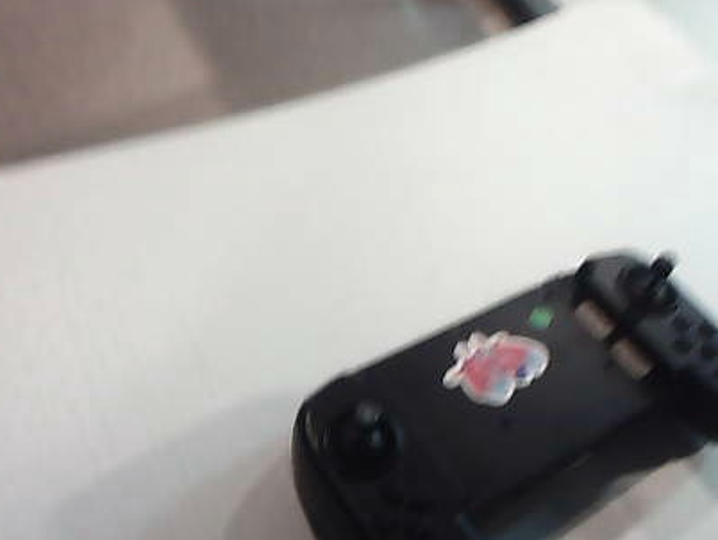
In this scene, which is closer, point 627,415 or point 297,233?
point 627,415

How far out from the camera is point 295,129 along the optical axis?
0.453m

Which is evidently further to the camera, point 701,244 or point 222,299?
point 701,244

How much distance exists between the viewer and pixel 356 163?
448 millimetres

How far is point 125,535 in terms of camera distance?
1.030 feet

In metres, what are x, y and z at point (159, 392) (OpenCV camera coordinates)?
(-0.084, 0.052, 0.350)

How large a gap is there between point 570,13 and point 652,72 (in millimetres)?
72

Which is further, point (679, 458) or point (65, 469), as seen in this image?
point (679, 458)

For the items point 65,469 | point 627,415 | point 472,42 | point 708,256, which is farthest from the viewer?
point 472,42

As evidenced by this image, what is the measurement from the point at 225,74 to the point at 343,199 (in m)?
1.167

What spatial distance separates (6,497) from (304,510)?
0.366 feet

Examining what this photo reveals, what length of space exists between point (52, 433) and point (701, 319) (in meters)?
0.295

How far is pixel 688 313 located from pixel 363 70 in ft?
4.316

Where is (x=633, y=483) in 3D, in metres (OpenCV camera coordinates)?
(0.129, 0.101, 0.372)

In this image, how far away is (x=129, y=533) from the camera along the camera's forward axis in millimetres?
314

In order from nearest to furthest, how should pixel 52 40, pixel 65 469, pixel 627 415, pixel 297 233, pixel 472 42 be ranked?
1. pixel 65 469
2. pixel 627 415
3. pixel 297 233
4. pixel 52 40
5. pixel 472 42

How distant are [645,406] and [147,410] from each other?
0.719 ft

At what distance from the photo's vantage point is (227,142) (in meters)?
0.437

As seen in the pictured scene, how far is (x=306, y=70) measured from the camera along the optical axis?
1586 millimetres

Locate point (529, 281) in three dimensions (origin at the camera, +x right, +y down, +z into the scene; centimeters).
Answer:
(9.2, 0.6, 42.9)

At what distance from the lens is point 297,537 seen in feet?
1.069

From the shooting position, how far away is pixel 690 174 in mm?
508

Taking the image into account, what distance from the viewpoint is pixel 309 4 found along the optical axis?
5.563 ft
